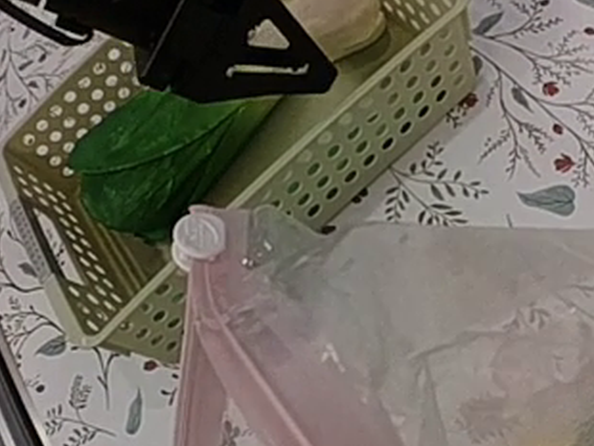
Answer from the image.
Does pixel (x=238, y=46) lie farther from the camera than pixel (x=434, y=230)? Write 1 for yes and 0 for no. 0
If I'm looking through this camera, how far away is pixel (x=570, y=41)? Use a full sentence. In this image, the depth of pixel (x=570, y=41) is roughly 39.2cm.
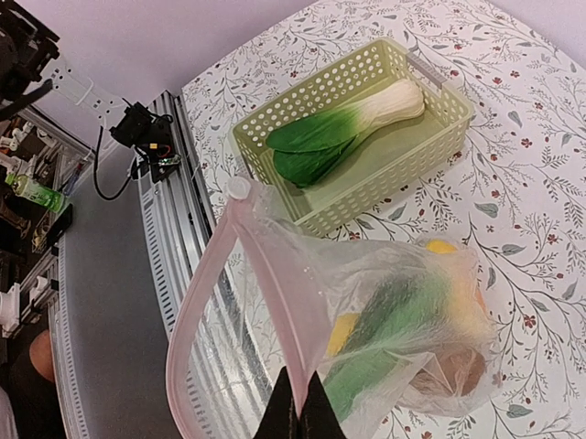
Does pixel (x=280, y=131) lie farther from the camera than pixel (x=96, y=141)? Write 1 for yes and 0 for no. 0
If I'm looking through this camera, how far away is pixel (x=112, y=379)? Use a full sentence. In this image, the depth of pixel (x=112, y=379) is roughly 47.5cm.
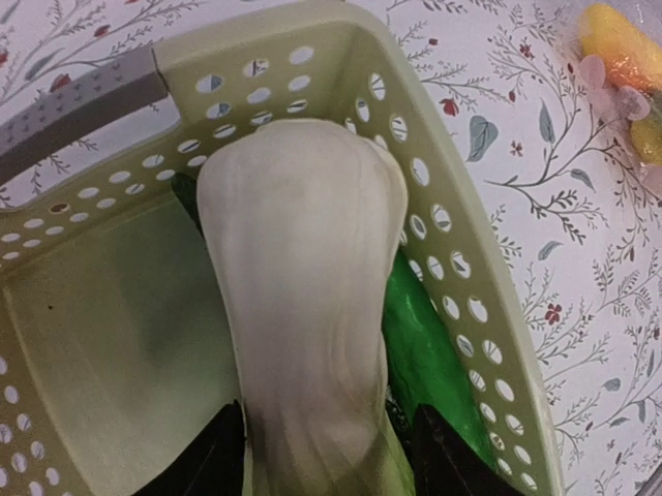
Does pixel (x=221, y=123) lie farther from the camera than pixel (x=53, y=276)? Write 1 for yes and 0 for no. 0
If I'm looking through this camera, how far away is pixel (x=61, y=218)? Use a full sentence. In this image, the depth of pixel (x=61, y=218) is roughly 11.9cm.
